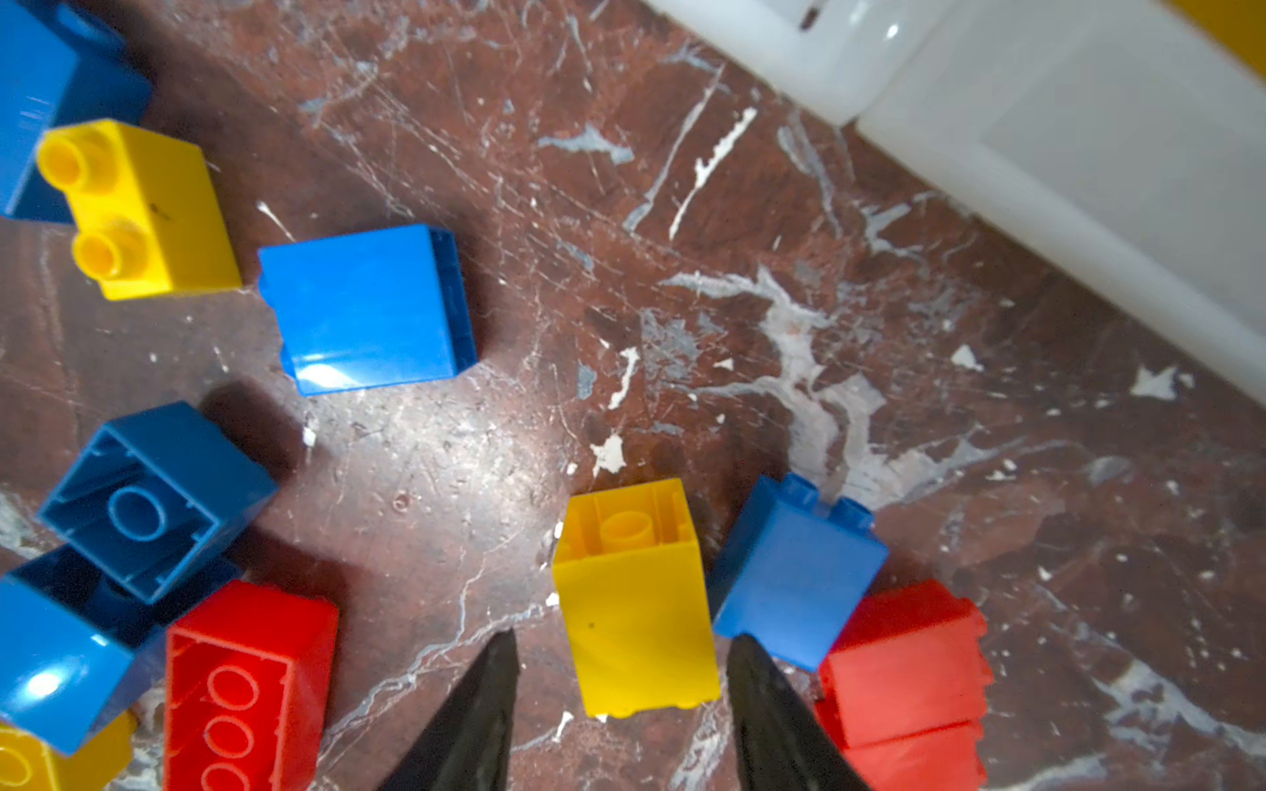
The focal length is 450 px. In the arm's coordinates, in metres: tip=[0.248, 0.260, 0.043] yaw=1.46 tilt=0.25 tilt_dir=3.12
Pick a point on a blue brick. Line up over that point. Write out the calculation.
Blue brick: at (802, 558)
Going straight down, the gripper lands at: (623, 637)
Error right in the picture ≈ 0.044 m
Error up in the picture ≈ 0.010 m
Picture right, in the arm's axes = (cos(yaw), sin(yaw)) = (cos(1.46), sin(1.46)) = (0.111, 0.994)
Picture up, in the arm's axes = (-sin(yaw), cos(yaw)) = (-0.994, 0.111)
Move = error right * picture right + error up * picture up = 0.044 * (0.111, 0.994) + 0.010 * (-0.994, 0.111) = (-0.005, 0.045) m
New position = tip + move = (0.248, 0.260) + (-0.005, 0.045) = (0.243, 0.305) m
Length of the move = sqrt((-0.005)^2 + 0.045^2) = 0.045 m
Already lined up (within 0.02 m)? 0.045 >= 0.02, so no
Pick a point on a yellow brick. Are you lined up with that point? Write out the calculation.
Yellow brick: at (626, 558)
Going straight down, the gripper lands at: (623, 637)
Error right in the picture ≈ 0.000 m
Error up in the picture ≈ 0.018 m
Picture right, in the arm's axes = (cos(yaw), sin(yaw)) = (cos(1.46), sin(1.46)) = (0.111, 0.994)
Picture up, in the arm's axes = (-sin(yaw), cos(yaw)) = (-0.994, 0.111)
Move = error right * picture right + error up * picture up = 0.000 * (0.111, 0.994) + 0.018 * (-0.994, 0.111) = (-0.018, 0.002) m
New position = tip + move = (0.248, 0.260) + (-0.018, 0.002) = (0.230, 0.262) m
Length of the move = sqrt((-0.018)^2 + 0.002^2) = 0.018 m
Lined up (within 0.02 m)? 0.018 < 0.02, so yes
